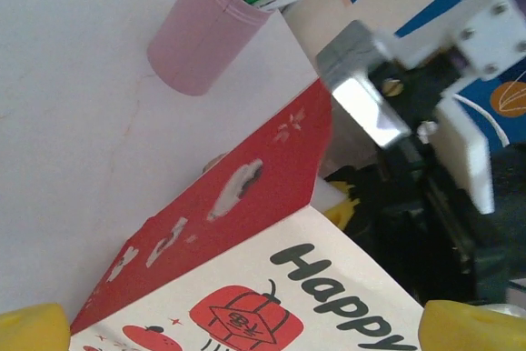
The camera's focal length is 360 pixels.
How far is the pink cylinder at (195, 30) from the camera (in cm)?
43.7
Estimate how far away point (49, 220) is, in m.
0.316
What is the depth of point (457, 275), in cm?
13.4
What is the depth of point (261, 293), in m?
0.149
